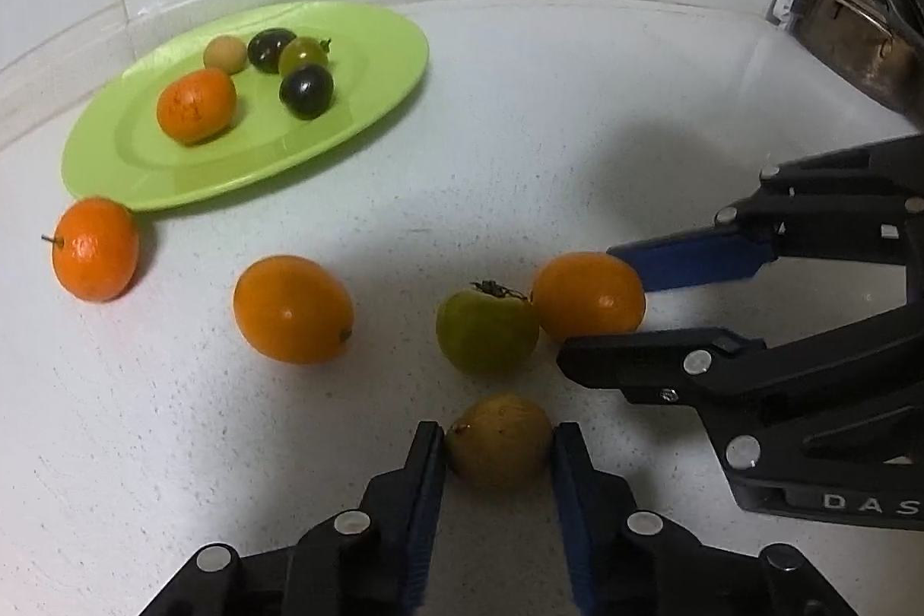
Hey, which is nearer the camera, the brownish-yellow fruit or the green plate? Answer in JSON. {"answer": "brownish-yellow fruit"}
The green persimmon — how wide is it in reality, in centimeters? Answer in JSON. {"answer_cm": 2.9}
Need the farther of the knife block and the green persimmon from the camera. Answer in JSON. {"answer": "knife block"}
